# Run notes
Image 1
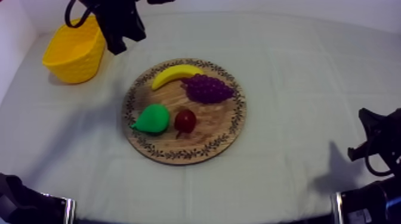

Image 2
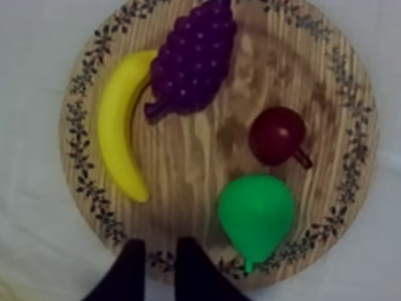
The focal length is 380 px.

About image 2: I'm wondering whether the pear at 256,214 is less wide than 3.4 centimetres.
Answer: Nope.
